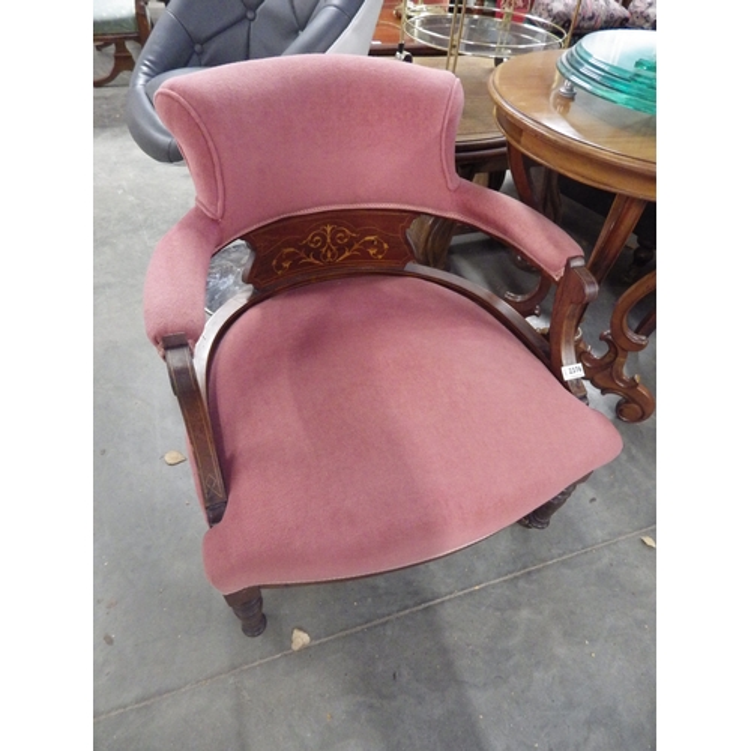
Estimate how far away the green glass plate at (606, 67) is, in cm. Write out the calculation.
Edges: (557, 67), (656, 67)
True size ≈ 22.0 cm
Apparent size = 656 − 557 = 99 px
Focal length ≈ 510 px
Depth = focal length × true size / apparent size = 510 × 22.0 / 99 = 113.3 cm
